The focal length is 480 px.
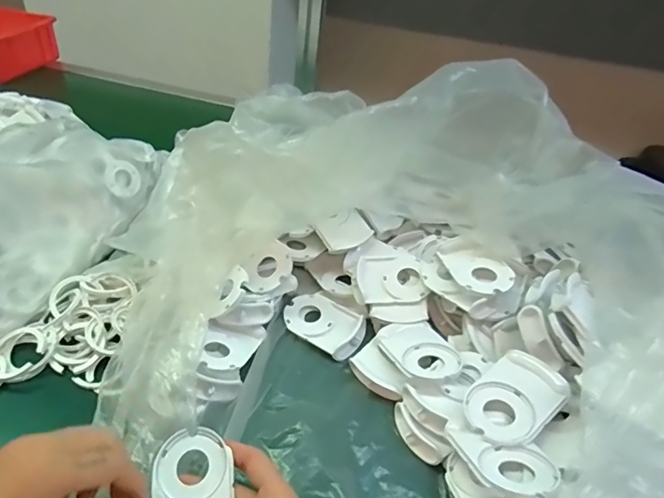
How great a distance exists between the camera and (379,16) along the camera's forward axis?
2.261 m

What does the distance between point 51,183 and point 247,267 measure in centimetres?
25.5

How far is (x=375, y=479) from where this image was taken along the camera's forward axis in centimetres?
38.4

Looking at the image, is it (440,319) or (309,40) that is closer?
(440,319)

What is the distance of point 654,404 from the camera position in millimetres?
325

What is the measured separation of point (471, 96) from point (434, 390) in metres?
0.285

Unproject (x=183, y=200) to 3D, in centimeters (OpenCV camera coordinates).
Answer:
(-13.8, -4.5, 44.2)

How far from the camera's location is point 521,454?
358 mm

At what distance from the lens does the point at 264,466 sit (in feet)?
1.075

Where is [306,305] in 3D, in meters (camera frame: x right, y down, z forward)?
(-0.027, 0.060, 0.515)

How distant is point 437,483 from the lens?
38.9 cm

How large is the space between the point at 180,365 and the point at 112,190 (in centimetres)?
27.1

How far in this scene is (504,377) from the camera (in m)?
0.407

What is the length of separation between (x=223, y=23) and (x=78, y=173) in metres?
1.445

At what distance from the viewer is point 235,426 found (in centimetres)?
39.3

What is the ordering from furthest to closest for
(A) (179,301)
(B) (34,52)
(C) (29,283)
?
(B) (34,52) → (C) (29,283) → (A) (179,301)

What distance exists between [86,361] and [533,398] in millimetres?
385

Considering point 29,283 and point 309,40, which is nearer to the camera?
point 29,283

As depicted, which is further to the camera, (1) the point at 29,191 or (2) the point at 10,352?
(1) the point at 29,191

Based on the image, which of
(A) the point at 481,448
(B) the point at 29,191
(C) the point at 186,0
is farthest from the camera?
(C) the point at 186,0

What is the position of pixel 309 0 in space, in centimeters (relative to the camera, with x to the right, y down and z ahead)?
(-4.0, -43.2, 83.8)

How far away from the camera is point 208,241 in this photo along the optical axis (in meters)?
0.438

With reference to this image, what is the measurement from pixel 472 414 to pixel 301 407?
143 millimetres
